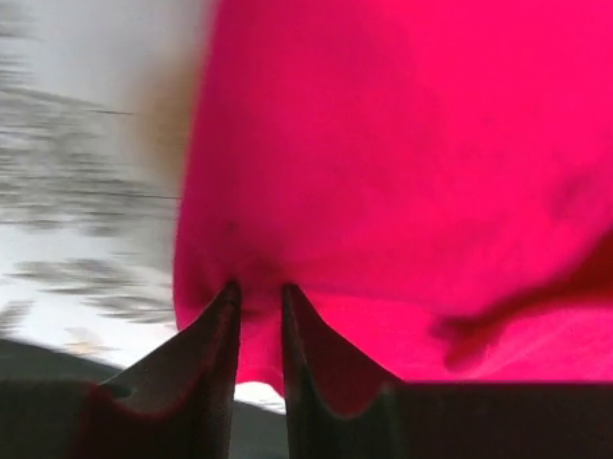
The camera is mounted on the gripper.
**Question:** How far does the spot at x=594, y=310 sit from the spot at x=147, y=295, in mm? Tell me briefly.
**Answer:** The distance is about 127 mm.

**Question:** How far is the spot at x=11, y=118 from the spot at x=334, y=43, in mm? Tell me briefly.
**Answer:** Close to 64 mm.

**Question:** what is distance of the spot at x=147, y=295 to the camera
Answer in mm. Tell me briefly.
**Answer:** Roughly 148 mm.

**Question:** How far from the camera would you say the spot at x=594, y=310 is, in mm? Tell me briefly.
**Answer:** Somewhere near 156 mm.

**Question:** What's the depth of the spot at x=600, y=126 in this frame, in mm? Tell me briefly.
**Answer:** Depth: 113 mm.

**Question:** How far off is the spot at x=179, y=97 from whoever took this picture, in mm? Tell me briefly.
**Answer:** Approximately 99 mm.

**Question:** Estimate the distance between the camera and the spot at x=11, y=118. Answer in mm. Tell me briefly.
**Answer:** Looks like 99 mm.

